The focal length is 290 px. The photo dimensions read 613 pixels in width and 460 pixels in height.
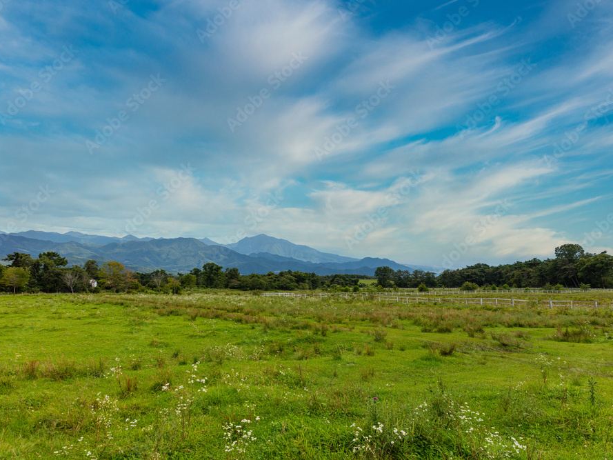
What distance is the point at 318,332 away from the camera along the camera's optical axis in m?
17.9

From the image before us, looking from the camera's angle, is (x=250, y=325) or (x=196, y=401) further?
(x=250, y=325)

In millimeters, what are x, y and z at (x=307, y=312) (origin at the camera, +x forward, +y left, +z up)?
(28853, -77, -8353)

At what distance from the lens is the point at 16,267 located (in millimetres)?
62586

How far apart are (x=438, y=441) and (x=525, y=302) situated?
4126cm

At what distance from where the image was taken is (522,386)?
826 cm

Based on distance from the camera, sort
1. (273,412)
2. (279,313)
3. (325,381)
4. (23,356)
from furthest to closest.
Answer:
(279,313), (23,356), (325,381), (273,412)

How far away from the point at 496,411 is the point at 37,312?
109 feet

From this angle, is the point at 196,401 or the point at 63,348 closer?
the point at 196,401

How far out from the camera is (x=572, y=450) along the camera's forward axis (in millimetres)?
5151

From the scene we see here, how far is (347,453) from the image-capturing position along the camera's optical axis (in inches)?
196

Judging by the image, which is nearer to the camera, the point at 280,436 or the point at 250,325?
the point at 280,436

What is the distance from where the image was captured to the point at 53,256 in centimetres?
7725

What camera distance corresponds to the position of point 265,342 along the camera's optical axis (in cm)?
1555

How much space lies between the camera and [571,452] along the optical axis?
16.6 feet

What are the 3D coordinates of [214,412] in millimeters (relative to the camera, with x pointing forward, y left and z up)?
(6664, 2121, -4228)

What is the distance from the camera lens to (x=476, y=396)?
7.90 metres

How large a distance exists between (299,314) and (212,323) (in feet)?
29.0

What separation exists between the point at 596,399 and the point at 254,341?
13242mm

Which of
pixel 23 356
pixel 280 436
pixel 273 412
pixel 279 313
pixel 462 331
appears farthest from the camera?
pixel 279 313

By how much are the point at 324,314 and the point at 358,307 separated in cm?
855

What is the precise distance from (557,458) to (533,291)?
8149 centimetres

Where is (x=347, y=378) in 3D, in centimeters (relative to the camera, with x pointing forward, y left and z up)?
(980, -140, -508)
